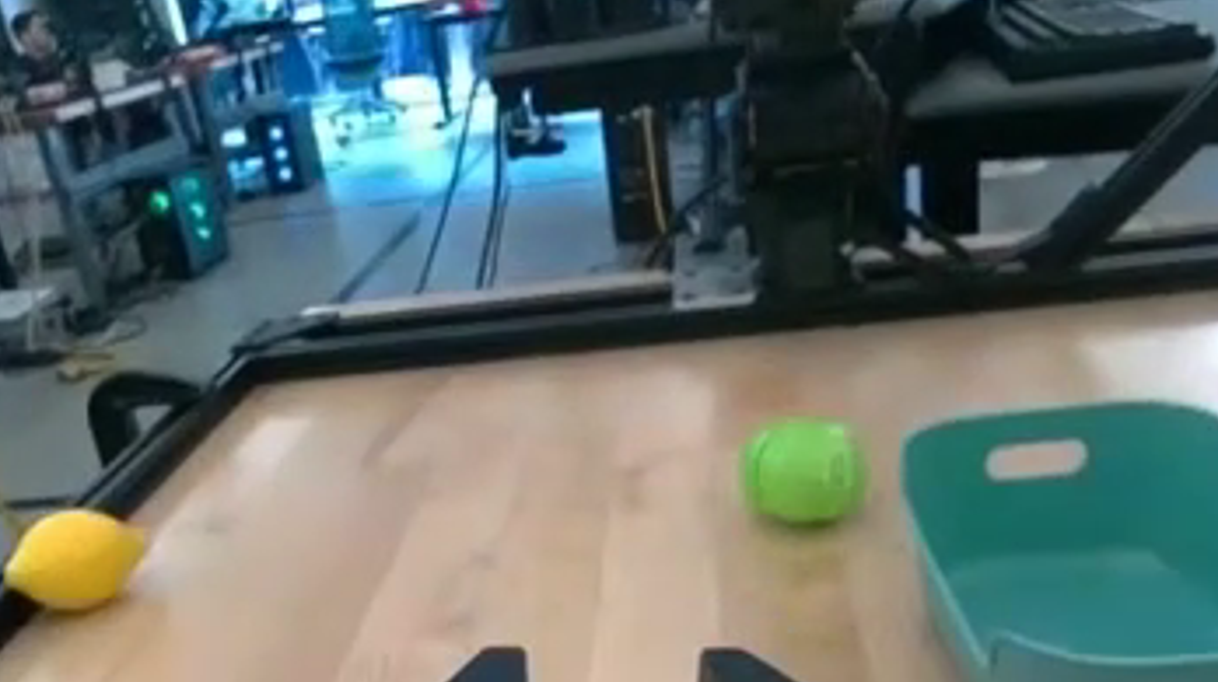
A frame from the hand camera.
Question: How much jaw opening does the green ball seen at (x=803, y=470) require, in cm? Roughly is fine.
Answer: Somewhere near 5 cm.

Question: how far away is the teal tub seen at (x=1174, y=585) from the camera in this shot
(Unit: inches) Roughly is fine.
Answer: About 15 in from the camera.

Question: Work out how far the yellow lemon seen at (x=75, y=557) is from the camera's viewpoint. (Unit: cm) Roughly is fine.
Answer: Around 47 cm.

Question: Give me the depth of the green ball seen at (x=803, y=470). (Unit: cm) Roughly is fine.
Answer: 44 cm or so.

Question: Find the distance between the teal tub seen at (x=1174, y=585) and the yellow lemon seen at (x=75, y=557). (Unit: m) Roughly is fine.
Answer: roughly 0.41 m

